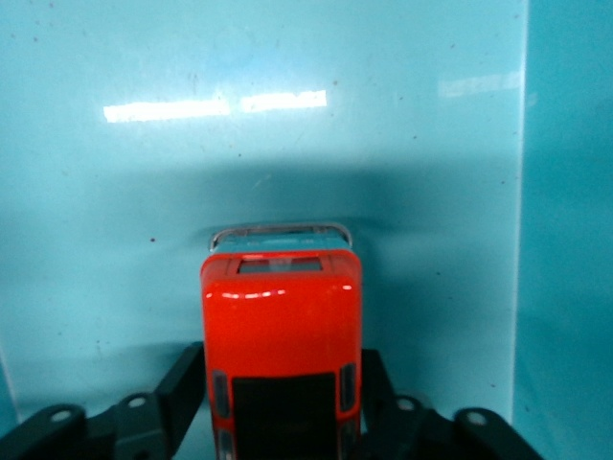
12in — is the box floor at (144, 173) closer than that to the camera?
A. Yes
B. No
A.

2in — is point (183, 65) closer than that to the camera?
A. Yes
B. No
B.

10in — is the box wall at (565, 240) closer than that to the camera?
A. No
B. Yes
B.

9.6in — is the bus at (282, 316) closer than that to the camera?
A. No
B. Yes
B.

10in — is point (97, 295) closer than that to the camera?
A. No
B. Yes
B.

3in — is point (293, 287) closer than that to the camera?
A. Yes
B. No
B.

